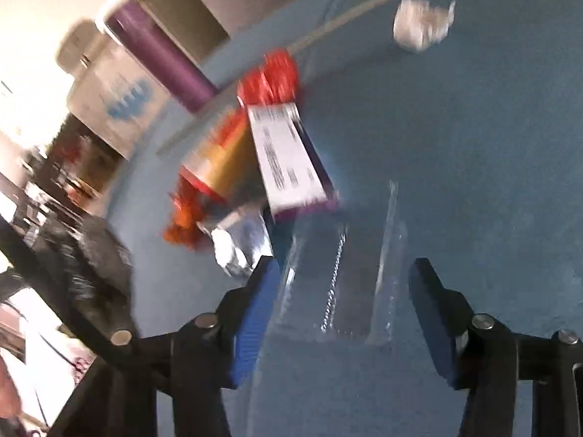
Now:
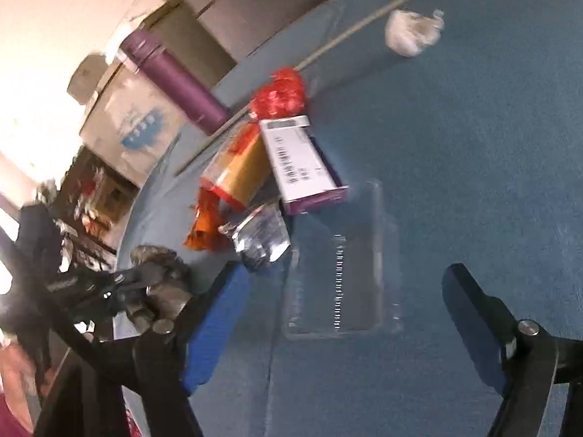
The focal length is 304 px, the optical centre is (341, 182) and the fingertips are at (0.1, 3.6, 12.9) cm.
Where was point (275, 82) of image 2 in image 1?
[266, 66]
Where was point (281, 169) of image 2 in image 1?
[267, 165]
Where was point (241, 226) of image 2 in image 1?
[221, 225]
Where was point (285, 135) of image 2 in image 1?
[272, 127]
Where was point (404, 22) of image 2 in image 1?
[413, 14]
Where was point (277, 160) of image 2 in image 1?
[263, 153]
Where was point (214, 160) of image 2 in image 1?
[195, 147]
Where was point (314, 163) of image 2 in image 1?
[302, 161]
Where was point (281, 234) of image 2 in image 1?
[263, 237]
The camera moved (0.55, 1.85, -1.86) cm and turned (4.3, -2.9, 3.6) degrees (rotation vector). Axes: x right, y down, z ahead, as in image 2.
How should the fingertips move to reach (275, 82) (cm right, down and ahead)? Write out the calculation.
In image 1: (266, 66)
Lens distortion: too large to triangulate
Depth ≈ 31.0 cm
Right of the camera ≈ -7.1 cm
Down from the camera ≈ -10.8 cm
From the fingertips = (right, down, depth) - fingertips = (-7.1, -10.8, 31.0) - (0.1, 3.6, 12.9) = (-7.2, -14.4, 18.1) cm
Would closing now pinch that exact spot? no
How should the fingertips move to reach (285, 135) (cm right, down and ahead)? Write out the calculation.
In image 1: (272, 127)
Lens distortion: small
Corrected for the turn = (272, 127) rotated by (-4.3, 2.9, -3.6) degrees = (286, 155)
Shift in y = 155 - 135 = 20 px
Pixels from centre = 155 - 182 = -27 px
Depth = (focal length * move down - pixels from centre * move ahead) / shift = (304 * 1.85 - (-27) * (-1.86)) / 20 = (562.4 - 50.22) / 20 = 512.18 / 20 = 25.6 cm
Right of the camera = (x - centre x) * depth / focal length = (285 - 341) * 25.6 / 304 = -4.7 cm
Down from the camera = (y - centre y) * depth / focal length = (135 - 182) * 25.6 / 304 = -4.0 cm
From the fingertips = (right, down, depth) - fingertips = (-4.7, -4.0, 25.6) - (0.1, 3.6, 12.9) = (-4.8, -7.6, 12.7) cm
Would closing now pinch that exact spot? no
